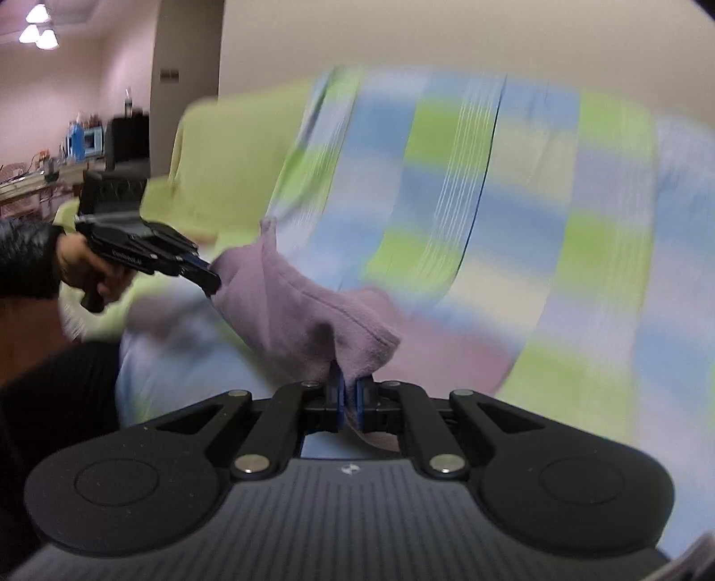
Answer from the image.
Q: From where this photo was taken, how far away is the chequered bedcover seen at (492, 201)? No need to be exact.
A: 22 inches
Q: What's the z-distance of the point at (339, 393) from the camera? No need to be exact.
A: 4 inches
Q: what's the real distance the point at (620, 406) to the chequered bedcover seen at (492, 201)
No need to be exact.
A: 16 inches
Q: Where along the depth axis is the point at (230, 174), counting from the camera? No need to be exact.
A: 40 inches
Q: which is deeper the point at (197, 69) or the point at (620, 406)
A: The point at (197, 69)
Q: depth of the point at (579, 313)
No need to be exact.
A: 18 inches
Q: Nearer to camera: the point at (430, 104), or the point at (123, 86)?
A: The point at (430, 104)
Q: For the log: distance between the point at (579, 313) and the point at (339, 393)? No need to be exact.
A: 19 inches
